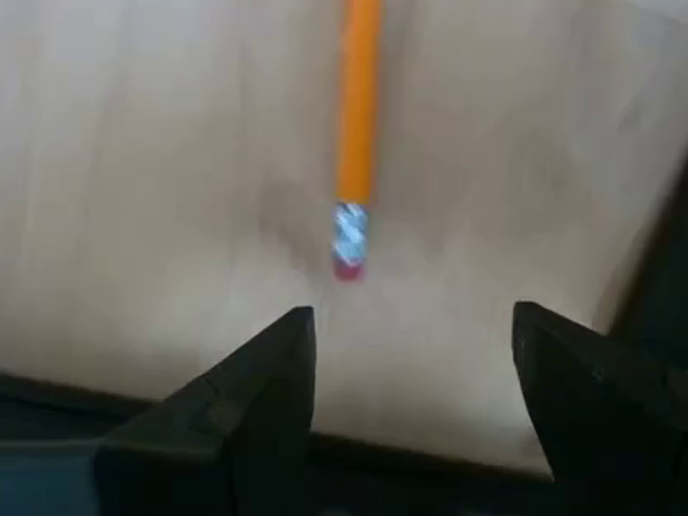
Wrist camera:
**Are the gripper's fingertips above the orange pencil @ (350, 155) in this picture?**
no

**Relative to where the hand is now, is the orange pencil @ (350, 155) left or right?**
left

